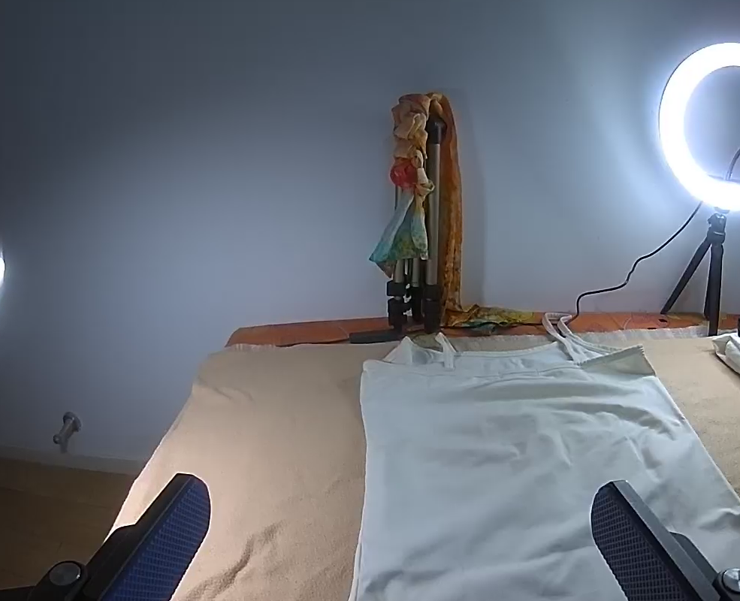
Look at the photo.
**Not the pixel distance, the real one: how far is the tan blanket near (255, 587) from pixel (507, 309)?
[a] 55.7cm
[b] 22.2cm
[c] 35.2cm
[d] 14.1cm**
[a] 55.7cm

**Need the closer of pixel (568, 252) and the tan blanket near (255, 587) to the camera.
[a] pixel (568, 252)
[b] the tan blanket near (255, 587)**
[b] the tan blanket near (255, 587)

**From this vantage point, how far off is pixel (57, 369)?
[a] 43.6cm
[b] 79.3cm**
[b] 79.3cm

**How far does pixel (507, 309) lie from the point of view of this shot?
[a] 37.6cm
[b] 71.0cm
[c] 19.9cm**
[b] 71.0cm

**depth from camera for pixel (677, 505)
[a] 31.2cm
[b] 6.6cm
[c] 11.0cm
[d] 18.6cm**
[a] 31.2cm

